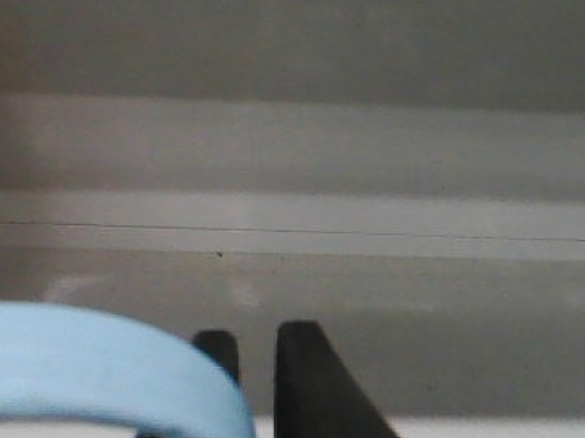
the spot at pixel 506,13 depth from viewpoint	58.2 cm
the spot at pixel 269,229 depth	63.7 cm
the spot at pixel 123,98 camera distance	57.9 cm
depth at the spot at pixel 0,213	61.6 cm
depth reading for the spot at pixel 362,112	60.3 cm
